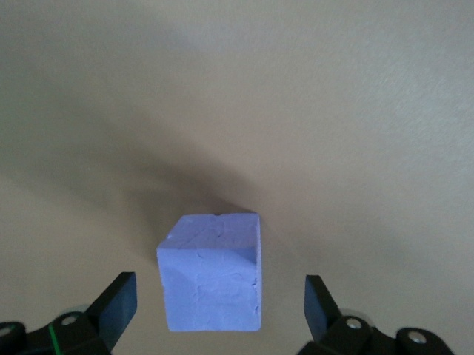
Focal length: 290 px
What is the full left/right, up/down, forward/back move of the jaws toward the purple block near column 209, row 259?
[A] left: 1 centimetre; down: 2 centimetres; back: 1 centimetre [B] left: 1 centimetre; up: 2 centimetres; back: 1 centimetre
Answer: [B] left: 1 centimetre; up: 2 centimetres; back: 1 centimetre
